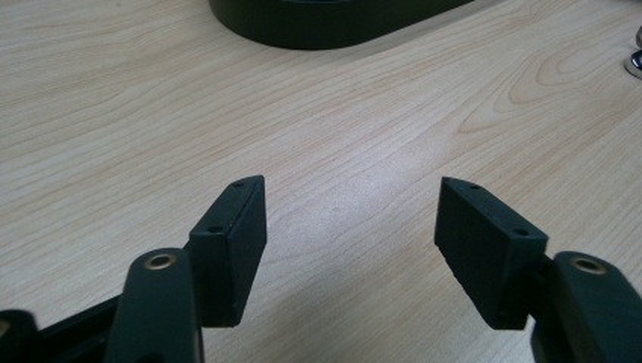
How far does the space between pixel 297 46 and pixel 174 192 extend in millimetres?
122

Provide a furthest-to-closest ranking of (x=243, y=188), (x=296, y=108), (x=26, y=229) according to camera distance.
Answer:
1. (x=296, y=108)
2. (x=26, y=229)
3. (x=243, y=188)

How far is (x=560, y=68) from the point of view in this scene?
0.214 meters

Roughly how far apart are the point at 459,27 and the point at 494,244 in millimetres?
216

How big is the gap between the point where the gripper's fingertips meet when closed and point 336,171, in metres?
0.047

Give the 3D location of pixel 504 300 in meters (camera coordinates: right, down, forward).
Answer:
(0.040, 0.026, 0.071)

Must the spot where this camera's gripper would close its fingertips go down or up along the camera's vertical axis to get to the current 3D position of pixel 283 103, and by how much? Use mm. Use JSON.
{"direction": "up", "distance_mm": 51}

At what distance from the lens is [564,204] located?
0.153m

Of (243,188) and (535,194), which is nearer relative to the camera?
(243,188)

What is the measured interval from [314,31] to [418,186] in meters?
0.118

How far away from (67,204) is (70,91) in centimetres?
7.9

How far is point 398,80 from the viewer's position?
0.200 metres

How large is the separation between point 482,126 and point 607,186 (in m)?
0.065

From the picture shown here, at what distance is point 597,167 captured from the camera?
167 mm

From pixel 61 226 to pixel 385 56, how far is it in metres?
0.197

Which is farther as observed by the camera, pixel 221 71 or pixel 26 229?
pixel 221 71

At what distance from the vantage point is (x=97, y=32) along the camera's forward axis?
8.53 inches

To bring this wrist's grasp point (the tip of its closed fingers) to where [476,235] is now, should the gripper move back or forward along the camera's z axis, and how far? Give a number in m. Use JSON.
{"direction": "back", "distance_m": 0.034}

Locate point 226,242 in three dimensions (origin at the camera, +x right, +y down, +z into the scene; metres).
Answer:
(-0.020, 0.013, 0.068)

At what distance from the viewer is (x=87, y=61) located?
0.652 ft

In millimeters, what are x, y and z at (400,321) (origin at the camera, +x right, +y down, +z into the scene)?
(29, 52, 121)

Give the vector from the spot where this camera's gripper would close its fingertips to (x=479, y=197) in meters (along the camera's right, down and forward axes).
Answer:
(0.031, -0.003, -0.029)

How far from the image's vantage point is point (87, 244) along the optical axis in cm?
13.3

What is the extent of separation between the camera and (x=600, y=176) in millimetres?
163

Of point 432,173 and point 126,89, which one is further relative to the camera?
point 126,89

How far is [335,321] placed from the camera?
0.121 m

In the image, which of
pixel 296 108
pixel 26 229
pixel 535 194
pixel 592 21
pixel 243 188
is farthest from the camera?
pixel 592 21
